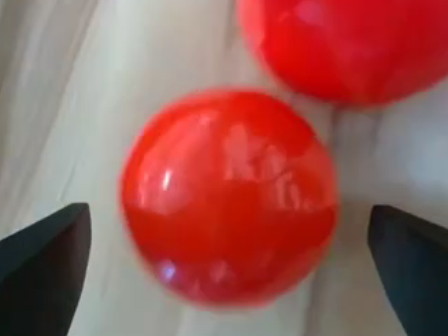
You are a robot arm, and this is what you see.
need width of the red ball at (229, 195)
2.1 inches
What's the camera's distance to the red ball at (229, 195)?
3.8 inches
